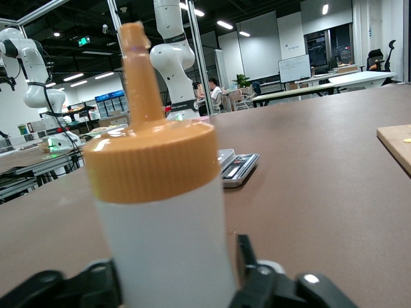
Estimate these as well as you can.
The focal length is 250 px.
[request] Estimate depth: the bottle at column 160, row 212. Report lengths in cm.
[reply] That's 9.7 centimetres.
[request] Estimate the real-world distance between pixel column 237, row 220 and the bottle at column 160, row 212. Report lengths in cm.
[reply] Straight line: 25.1 centimetres.
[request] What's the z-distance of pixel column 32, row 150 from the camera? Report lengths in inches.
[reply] I'd say 79.4 inches.
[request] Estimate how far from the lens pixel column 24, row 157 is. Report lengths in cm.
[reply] Depth: 163.4 centimetres.
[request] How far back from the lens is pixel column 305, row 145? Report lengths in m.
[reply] Around 0.597 metres.
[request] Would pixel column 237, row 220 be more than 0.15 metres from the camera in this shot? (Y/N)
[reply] Y
